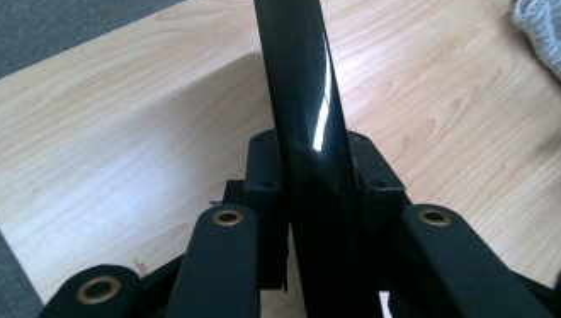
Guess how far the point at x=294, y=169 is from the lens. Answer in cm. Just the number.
9
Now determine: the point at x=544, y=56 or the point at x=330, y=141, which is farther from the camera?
point at x=544, y=56
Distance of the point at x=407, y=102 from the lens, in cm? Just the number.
42
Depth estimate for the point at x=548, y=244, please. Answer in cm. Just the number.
44
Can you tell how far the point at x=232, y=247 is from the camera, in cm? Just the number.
7
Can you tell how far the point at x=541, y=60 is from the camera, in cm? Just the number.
49
